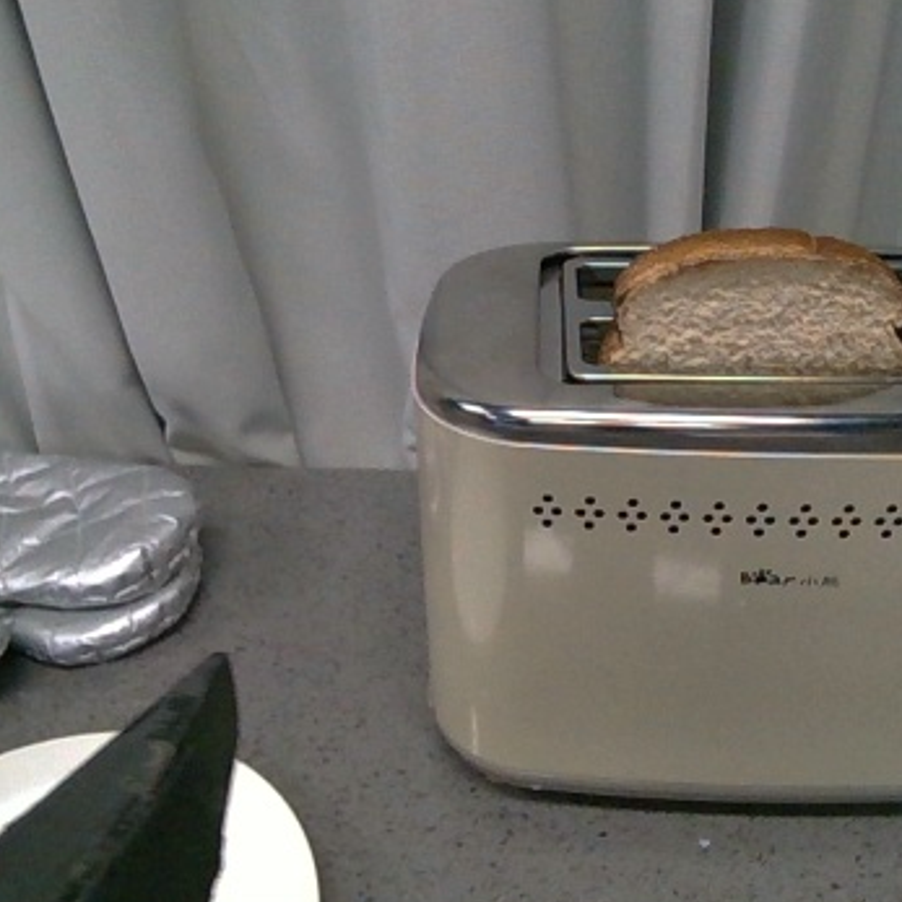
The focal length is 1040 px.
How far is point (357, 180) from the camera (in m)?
0.546
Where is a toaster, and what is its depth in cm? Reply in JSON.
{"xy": [708, 586], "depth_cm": 34.5}
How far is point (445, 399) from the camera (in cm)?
33.7
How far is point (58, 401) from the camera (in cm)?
61.4
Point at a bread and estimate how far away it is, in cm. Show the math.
Pixel: (726, 300)
Edge pixels: (756, 230), (756, 373)
Size in the image = 373 - 230 = 143 px
Physical size ≈ 4.7 cm
Depth = focal length × physical size / size in the image = 1040 × 4.7 / 143 = 34.2 cm
